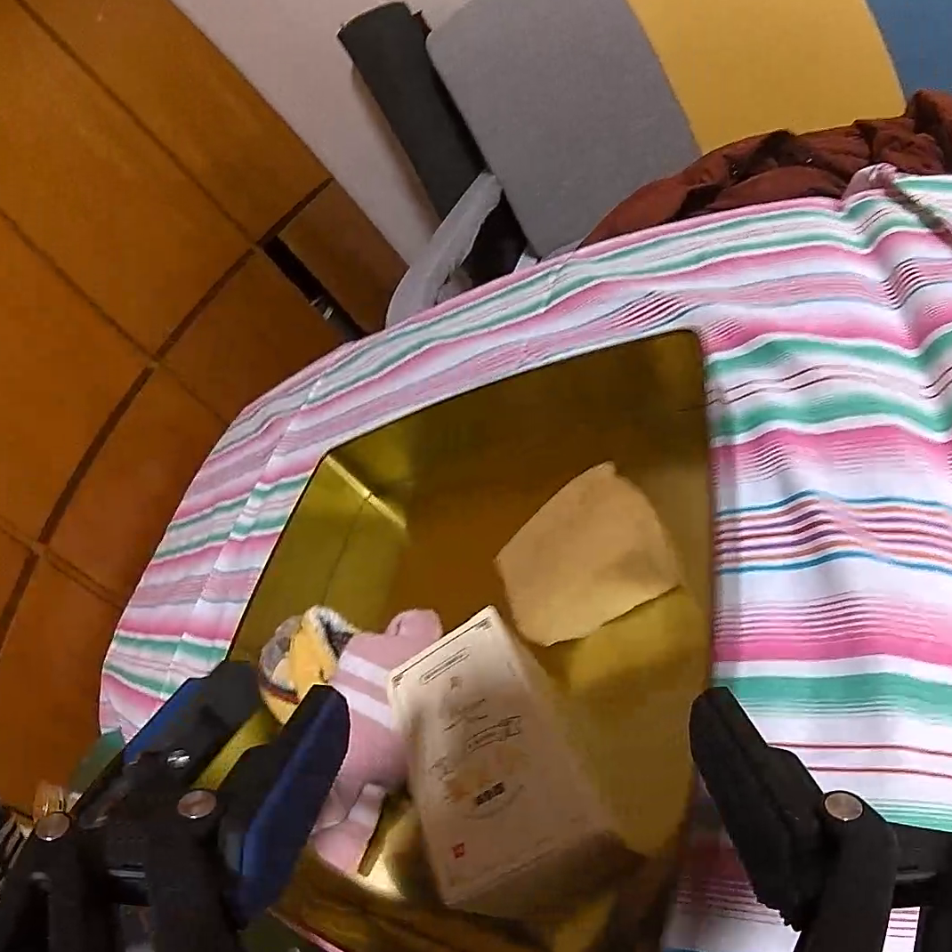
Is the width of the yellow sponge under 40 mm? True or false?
false
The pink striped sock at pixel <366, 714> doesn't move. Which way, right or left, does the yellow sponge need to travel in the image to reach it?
left
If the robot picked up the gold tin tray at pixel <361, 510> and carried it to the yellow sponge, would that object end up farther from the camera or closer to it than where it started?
closer
